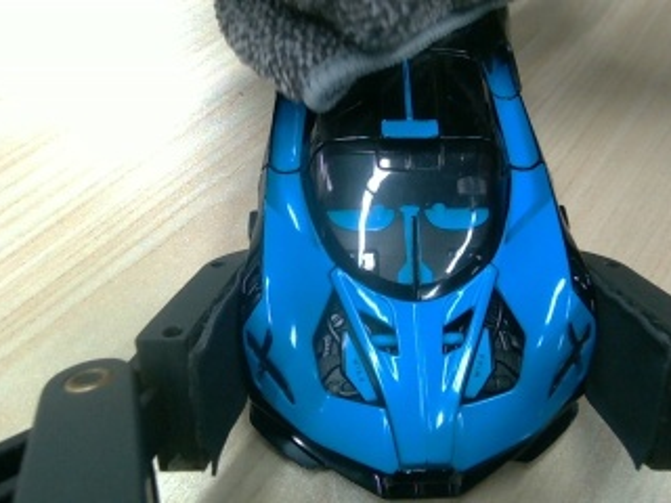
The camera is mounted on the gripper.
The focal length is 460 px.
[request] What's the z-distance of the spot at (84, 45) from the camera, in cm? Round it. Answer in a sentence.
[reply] Measured from the camera, the spot at (84, 45) is 17 cm away.
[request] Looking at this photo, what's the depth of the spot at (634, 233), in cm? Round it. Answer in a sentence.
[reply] The camera is separated from the spot at (634, 233) by 12 cm.
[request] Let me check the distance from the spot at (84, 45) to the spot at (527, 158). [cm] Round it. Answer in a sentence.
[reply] distance from the spot at (84, 45) to the spot at (527, 158) is roughly 16 cm
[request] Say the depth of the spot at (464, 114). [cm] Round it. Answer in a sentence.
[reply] The spot at (464, 114) has a depth from the camera of 9 cm.
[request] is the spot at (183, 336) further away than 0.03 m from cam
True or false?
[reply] True
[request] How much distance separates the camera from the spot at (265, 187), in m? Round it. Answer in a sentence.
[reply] The depth of the spot at (265, 187) is 0.09 m.
